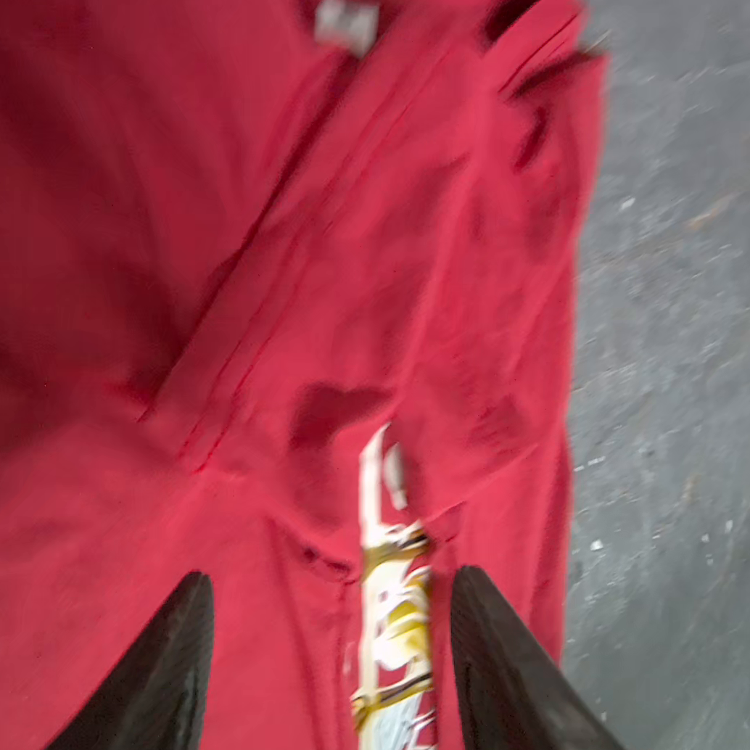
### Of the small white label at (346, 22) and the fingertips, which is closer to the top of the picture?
the small white label at (346, 22)

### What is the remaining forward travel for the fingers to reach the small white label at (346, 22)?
about 0.105 m

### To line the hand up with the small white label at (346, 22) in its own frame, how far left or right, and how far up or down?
right: 0.006 m / up: 0.099 m

